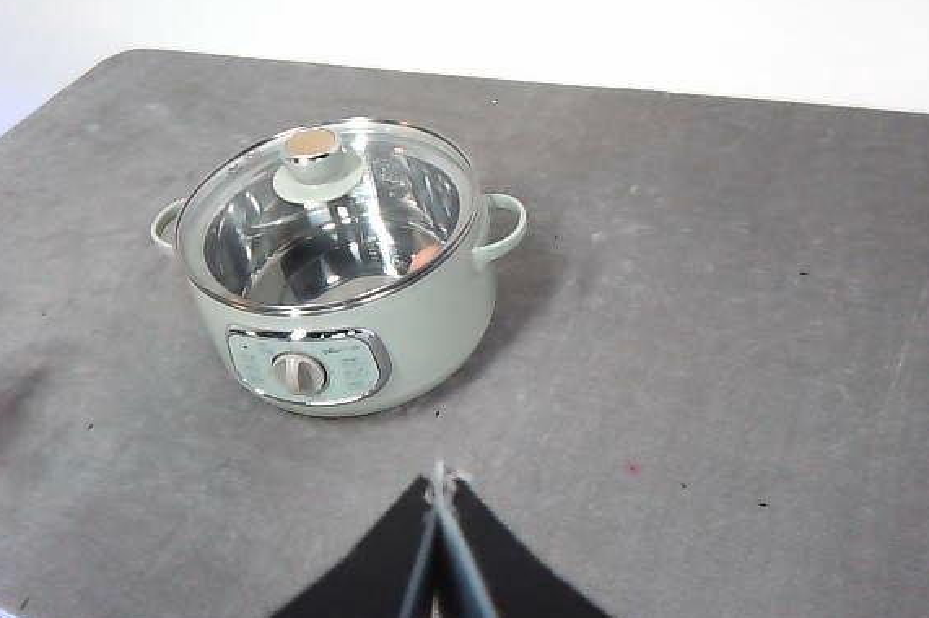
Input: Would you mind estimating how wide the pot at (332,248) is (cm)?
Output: 23.7 cm
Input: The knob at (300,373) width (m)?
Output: 0.039 m
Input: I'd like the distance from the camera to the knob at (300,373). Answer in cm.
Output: 52.8 cm
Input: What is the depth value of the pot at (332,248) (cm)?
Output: 67.6 cm
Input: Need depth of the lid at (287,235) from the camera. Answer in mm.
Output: 653 mm
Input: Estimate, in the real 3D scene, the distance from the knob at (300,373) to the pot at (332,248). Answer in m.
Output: 0.185 m
